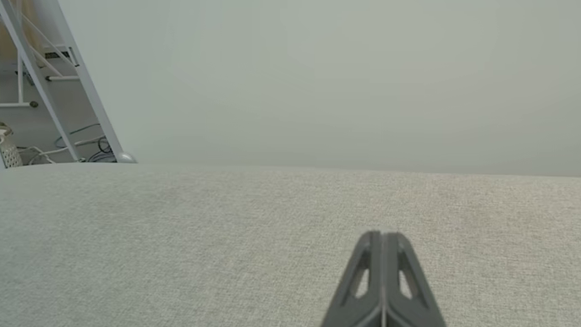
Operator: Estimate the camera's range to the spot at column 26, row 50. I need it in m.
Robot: 1.490 meters
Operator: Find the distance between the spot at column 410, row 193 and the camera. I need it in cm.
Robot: 39.3 centimeters
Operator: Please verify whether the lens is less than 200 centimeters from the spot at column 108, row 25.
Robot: yes
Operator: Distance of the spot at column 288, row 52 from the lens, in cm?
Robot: 67.0 centimeters
